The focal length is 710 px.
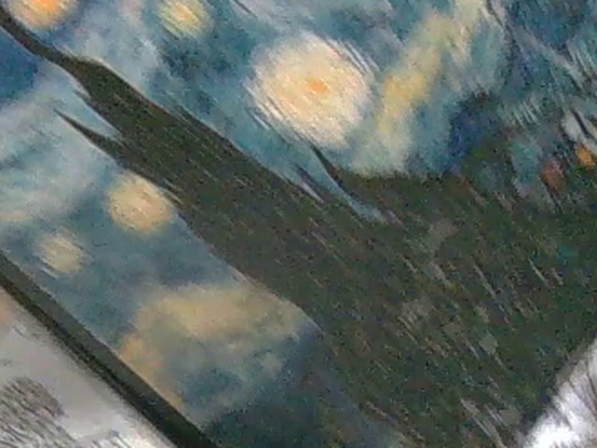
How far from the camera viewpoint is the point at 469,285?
168 mm

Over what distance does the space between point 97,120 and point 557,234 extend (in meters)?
0.114

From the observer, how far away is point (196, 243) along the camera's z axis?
16.0cm

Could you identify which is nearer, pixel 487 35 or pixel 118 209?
pixel 118 209

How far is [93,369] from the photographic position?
146 millimetres

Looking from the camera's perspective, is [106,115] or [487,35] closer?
[106,115]

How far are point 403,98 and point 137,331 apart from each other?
3.51 inches

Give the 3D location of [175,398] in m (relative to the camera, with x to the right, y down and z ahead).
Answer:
(-0.026, 0.037, 0.145)

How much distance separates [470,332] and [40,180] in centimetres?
10.4

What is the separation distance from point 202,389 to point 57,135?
70 millimetres

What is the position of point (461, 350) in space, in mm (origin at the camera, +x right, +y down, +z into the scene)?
(36, 29, 161)

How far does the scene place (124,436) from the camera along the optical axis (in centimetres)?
22.0

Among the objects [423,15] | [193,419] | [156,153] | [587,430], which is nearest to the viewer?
[193,419]

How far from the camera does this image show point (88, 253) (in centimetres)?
15.4

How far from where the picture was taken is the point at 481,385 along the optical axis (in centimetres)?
15.9

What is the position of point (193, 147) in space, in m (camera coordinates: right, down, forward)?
(-0.026, -0.018, 0.170)

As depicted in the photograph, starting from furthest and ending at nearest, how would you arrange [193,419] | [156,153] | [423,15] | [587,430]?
[587,430] → [423,15] → [156,153] → [193,419]

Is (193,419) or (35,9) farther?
(35,9)

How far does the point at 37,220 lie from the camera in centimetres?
15.5

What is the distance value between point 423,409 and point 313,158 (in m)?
0.064

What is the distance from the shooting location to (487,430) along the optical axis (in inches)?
6.10

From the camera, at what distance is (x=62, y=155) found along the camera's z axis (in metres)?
0.163

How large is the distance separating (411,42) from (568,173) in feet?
0.169
